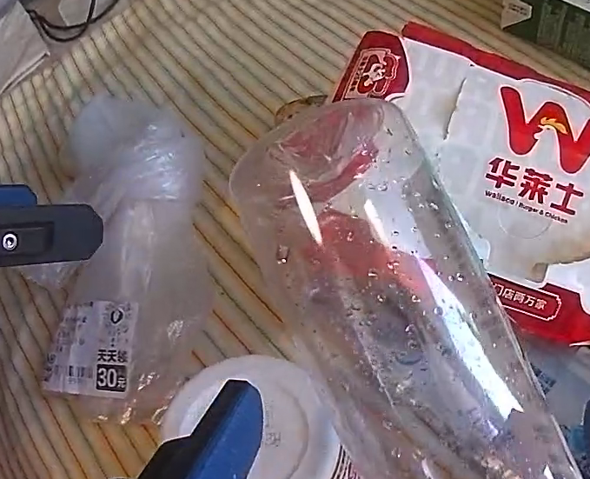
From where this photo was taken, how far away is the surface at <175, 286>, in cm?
approximately 22.1 cm
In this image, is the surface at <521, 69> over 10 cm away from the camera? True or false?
true
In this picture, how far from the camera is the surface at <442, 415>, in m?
approximately 0.100 m
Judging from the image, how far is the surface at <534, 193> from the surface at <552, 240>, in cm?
approximately 1.8 cm
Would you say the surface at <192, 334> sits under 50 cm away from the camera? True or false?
true
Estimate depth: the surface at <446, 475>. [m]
approximately 0.098 m
